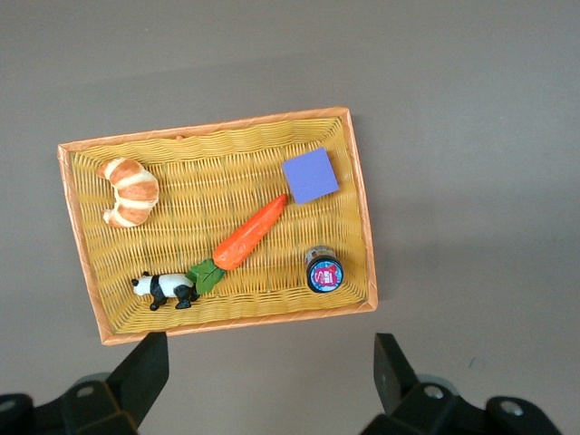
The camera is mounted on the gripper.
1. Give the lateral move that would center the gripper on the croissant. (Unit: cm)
left 20.5 centimetres
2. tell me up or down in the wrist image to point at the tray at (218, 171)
up
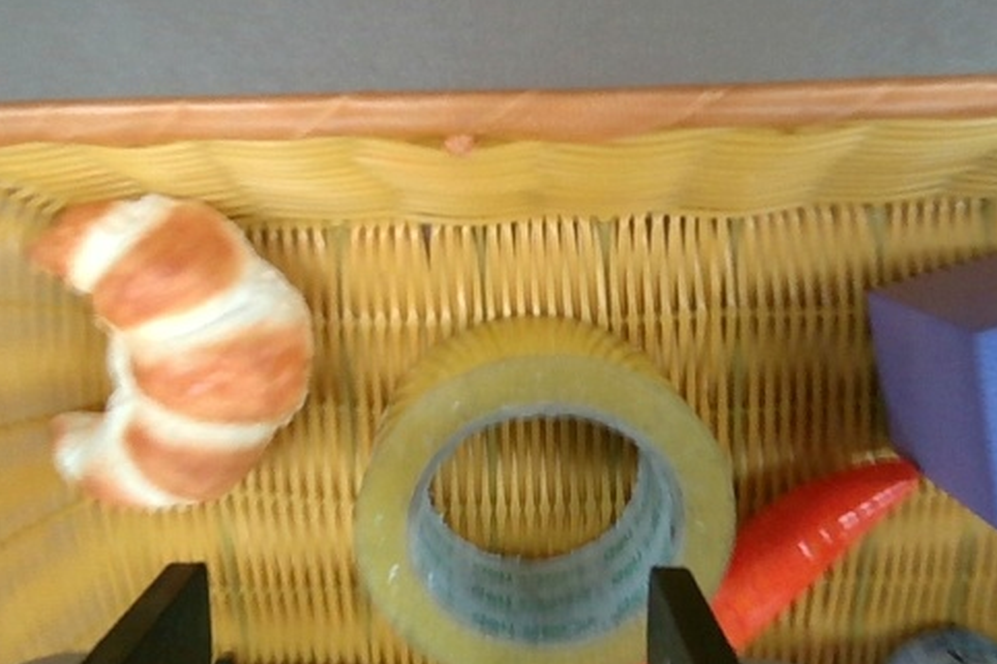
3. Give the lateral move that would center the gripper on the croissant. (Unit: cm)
left 6.4 centimetres
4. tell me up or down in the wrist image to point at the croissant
up
